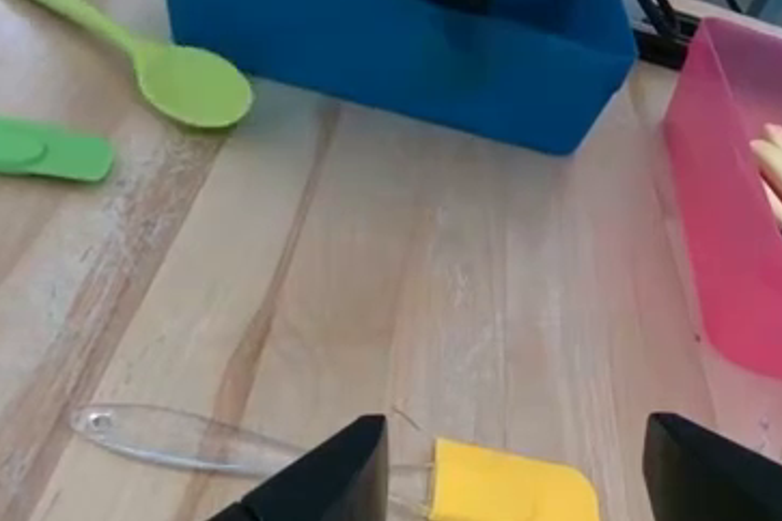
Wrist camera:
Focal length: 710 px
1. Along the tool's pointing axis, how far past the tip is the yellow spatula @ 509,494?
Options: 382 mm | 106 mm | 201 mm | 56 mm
106 mm
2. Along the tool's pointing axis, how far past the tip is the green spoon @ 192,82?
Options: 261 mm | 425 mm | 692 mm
261 mm
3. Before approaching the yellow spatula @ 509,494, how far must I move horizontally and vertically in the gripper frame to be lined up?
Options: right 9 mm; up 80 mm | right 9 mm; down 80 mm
right 9 mm; down 80 mm
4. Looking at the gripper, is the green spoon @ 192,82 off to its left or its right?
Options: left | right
left
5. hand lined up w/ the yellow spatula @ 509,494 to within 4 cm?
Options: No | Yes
No
